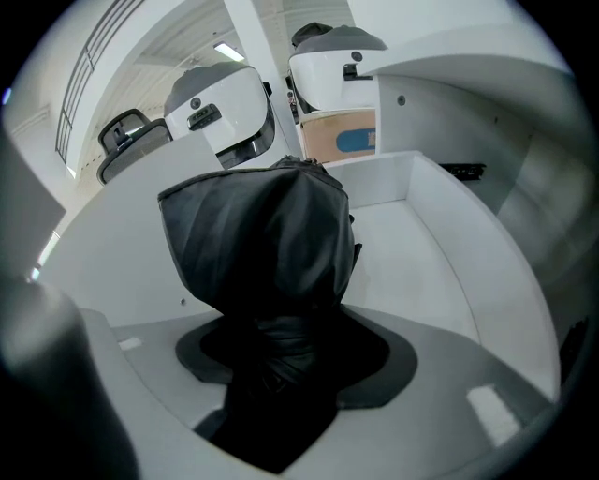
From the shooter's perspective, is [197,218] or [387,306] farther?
[387,306]

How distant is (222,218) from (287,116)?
49.83 inches

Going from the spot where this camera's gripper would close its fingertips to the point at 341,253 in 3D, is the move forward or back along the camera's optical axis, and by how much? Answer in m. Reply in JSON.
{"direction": "back", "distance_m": 0.024}

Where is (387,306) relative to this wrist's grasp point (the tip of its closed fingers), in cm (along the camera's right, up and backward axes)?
(9.6, -1.5, -1.4)

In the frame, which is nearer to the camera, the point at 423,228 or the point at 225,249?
the point at 225,249

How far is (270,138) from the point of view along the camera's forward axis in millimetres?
597

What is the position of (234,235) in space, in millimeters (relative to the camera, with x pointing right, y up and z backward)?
(-29, 1, -62)

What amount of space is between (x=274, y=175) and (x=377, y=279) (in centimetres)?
14.5

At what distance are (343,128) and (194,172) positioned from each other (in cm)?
41.2

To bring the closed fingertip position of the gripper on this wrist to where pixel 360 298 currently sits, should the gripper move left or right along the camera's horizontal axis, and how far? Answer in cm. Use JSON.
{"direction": "right", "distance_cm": 7.3}

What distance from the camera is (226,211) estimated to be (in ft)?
0.201

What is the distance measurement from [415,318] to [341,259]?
11.0 centimetres

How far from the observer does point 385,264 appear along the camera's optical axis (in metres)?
0.148

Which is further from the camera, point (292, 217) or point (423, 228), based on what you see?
point (423, 228)

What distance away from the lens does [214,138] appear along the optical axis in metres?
0.512

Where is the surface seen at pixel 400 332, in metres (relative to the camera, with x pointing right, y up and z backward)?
(0.053, -0.049, -0.055)

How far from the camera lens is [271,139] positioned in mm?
602

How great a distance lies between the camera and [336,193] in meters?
0.090

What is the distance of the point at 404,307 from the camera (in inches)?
4.42

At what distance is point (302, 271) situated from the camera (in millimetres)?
73

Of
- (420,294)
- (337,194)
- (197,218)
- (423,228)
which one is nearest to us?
(197,218)

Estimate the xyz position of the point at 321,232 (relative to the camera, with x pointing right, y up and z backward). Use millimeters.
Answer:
(13, 3, -78)

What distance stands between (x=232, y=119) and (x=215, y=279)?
28.18 inches

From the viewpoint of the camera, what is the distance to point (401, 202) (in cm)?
19.7

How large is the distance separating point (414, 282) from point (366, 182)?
14.9cm

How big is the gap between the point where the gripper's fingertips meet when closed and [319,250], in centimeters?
5.8

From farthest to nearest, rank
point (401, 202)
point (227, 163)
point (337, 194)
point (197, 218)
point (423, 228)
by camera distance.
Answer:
point (227, 163) → point (401, 202) → point (423, 228) → point (337, 194) → point (197, 218)
